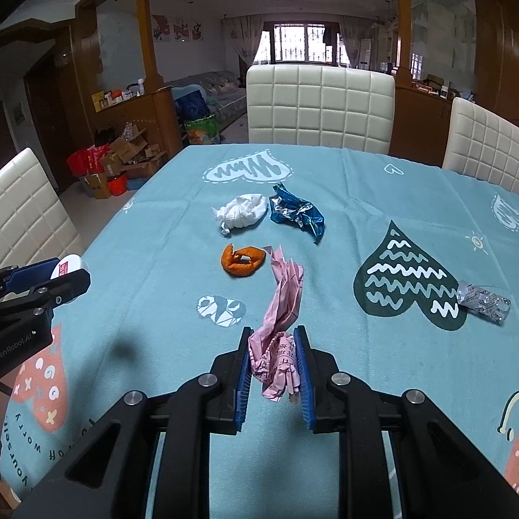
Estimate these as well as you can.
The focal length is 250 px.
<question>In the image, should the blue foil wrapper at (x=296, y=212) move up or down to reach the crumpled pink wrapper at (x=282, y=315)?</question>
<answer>Down.</answer>
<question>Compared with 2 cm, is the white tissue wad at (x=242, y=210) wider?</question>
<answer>Yes.</answer>
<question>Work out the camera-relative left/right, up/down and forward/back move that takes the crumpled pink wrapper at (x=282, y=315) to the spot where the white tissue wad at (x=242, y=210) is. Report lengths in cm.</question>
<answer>Left by 4 cm, up by 10 cm, forward by 18 cm.</answer>
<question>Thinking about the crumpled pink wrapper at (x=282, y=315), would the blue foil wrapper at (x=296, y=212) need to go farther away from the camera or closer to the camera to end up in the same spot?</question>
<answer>Closer.</answer>
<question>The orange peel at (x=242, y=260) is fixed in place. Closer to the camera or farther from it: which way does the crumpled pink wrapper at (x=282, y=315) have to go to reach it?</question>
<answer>Farther.</answer>
